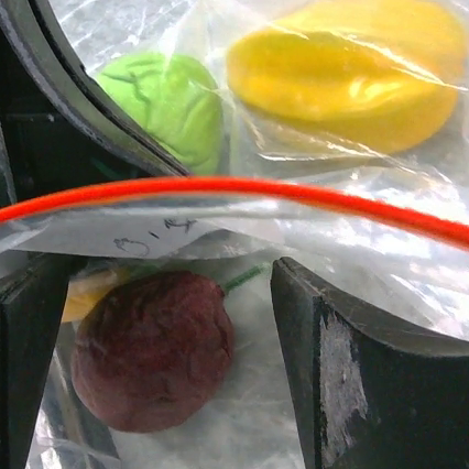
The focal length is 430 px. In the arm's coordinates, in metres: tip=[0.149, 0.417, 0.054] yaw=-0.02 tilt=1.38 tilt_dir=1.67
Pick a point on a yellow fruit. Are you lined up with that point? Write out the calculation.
Yellow fruit: at (363, 69)
Going straight down, the gripper lands at: (175, 261)
Offset right in the image ≈ 0.071 m
Offset up in the image ≈ 0.059 m
Image right, in the arm's axes = (cos(yaw), sin(yaw)) = (cos(-0.02), sin(-0.02)) = (1.000, -0.020)
Image up, in the arm's axes = (-sin(yaw), cos(yaw)) = (0.020, 1.000)
Move = offset right * image right + offset up * image up = 0.071 * (1.000, -0.020) + 0.059 * (0.020, 1.000) = (0.072, 0.058) m
Goal = tip + move = (0.149, 0.417) + (0.072, 0.058) = (0.221, 0.475) m
Length of the move = sqrt(0.072^2 + 0.058^2) = 0.092 m
Lined up (within 0.02 m)? 0.092 >= 0.02, so no
